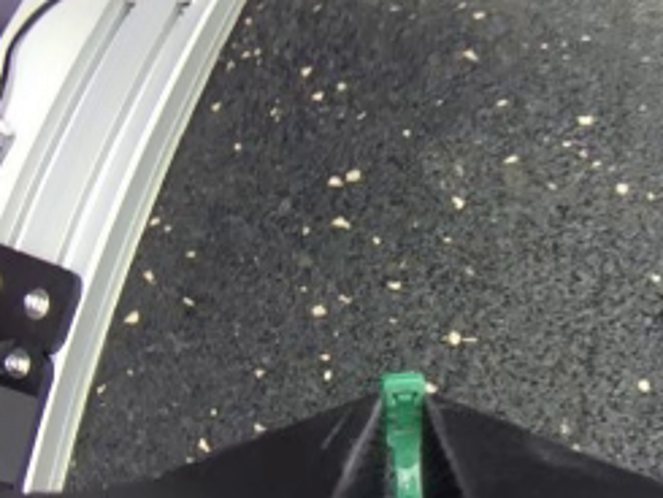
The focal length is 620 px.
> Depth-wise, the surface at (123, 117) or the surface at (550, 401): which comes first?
The surface at (550, 401)
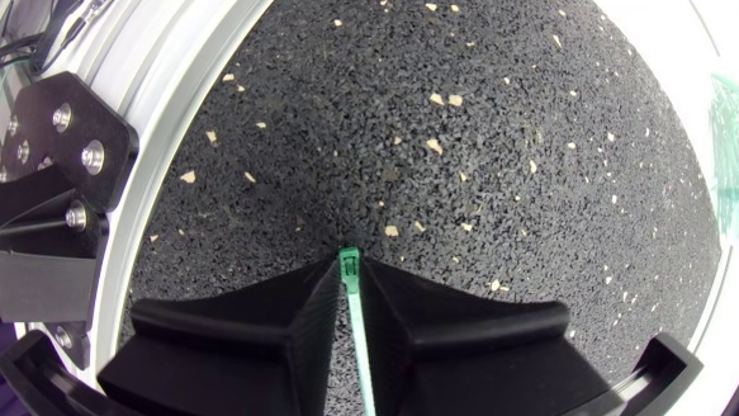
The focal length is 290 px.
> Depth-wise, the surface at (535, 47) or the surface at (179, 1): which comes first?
The surface at (179, 1)
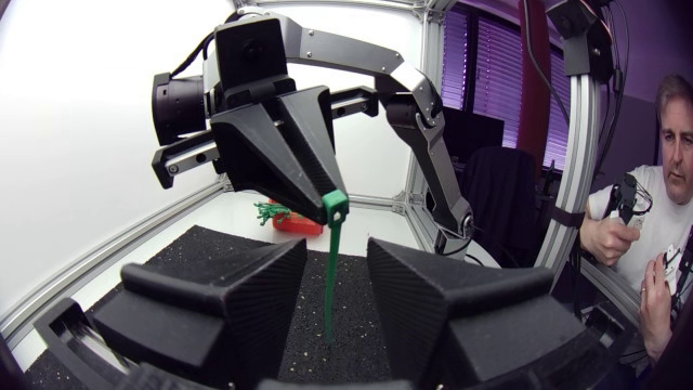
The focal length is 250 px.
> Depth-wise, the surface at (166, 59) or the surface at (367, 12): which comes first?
The surface at (166, 59)
